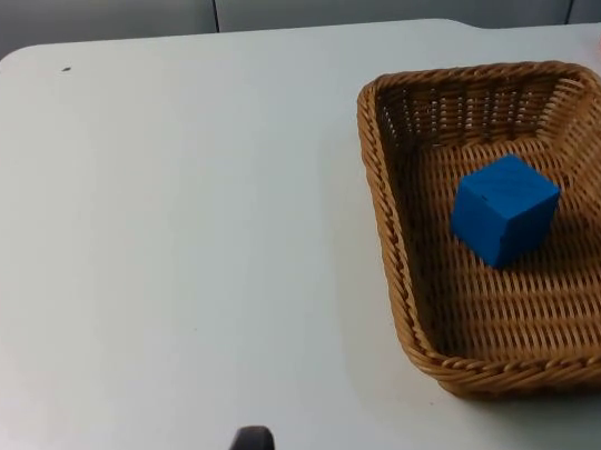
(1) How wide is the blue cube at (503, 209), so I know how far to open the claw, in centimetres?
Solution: 7.9 centimetres.
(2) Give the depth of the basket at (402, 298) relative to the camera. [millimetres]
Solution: 428 millimetres.
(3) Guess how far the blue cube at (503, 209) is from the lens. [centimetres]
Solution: 47.1 centimetres.
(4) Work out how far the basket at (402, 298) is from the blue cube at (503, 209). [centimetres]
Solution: 10.6 centimetres.
